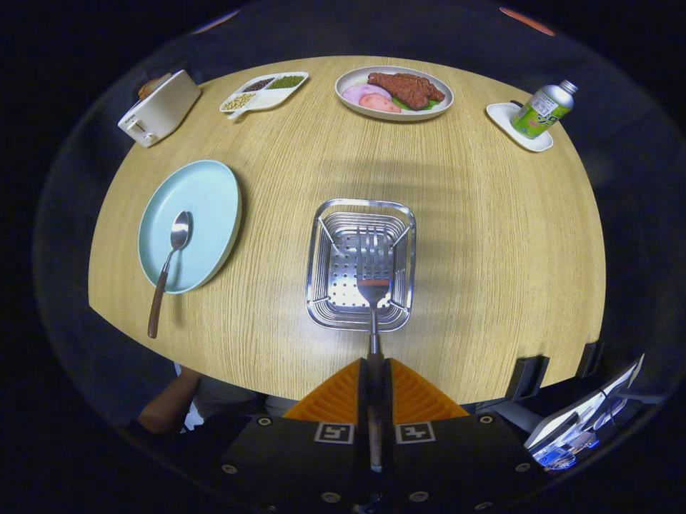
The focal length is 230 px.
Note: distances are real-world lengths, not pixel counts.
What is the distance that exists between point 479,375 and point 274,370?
26.1 cm

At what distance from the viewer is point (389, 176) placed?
0.280m

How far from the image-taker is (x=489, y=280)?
24.4 centimetres

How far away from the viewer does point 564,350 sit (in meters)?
0.207

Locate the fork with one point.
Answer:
(374, 285)

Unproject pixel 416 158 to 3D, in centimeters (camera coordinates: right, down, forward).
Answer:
(9.5, -15.7, 28.2)

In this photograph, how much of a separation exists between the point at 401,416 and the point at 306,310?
201 mm

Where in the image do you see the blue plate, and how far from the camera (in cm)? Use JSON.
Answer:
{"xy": [213, 193], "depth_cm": 29.5}

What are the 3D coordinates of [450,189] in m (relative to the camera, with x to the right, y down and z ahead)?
(0.136, -0.103, 0.269)

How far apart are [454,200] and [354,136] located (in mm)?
176

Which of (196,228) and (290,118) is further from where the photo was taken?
(290,118)

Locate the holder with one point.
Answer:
(320, 285)

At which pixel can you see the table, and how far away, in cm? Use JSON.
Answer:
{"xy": [499, 250], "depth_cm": 24.9}

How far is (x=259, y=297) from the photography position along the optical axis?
27.0cm

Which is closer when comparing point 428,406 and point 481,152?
point 428,406

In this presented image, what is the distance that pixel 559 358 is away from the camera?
0.206m

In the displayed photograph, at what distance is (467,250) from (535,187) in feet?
0.617

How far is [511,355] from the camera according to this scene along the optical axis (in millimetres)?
222

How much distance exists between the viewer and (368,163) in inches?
11.30

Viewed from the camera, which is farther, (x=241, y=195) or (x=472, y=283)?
(x=241, y=195)

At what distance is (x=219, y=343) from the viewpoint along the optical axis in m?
0.266
